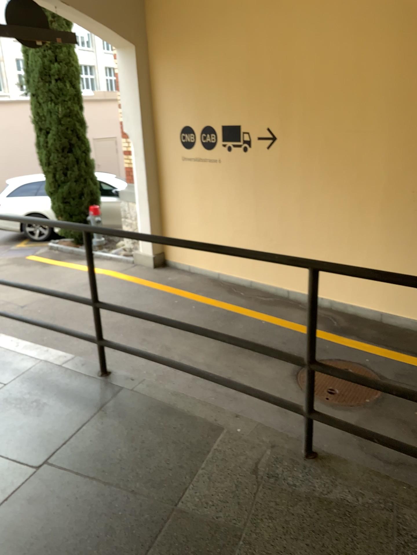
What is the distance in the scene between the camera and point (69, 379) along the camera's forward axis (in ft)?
9.21

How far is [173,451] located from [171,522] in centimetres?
40

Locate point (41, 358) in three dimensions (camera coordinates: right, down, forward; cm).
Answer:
(-110, 57, 308)

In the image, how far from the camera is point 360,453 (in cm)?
320

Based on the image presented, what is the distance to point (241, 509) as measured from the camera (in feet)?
6.07

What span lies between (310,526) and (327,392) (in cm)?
234

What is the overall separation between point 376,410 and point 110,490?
2.62 m

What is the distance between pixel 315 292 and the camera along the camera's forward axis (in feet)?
6.01

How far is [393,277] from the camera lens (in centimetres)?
172

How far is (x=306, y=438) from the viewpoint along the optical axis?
6.82 feet

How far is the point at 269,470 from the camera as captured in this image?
6.70ft

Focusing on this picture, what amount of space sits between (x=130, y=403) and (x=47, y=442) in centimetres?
46

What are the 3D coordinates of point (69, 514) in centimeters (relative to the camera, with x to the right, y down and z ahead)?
(-55, 97, 186)

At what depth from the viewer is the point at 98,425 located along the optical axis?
2.38m

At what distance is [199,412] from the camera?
2.46 metres

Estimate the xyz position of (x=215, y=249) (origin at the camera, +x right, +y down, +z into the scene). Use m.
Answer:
(0.04, -0.11, 2.24)

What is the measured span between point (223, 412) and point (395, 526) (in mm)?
974
